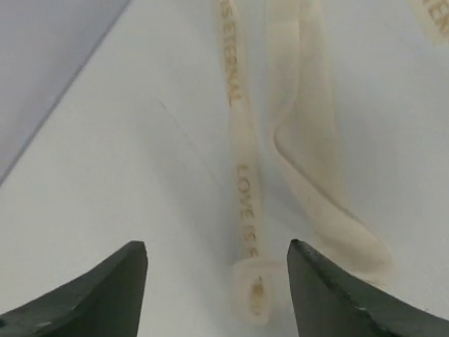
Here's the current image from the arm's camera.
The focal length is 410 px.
Q: Robot, how far are your fingertips from the cream ribbon near [304, 138]? Use cm.
A: 15.9 centimeters.
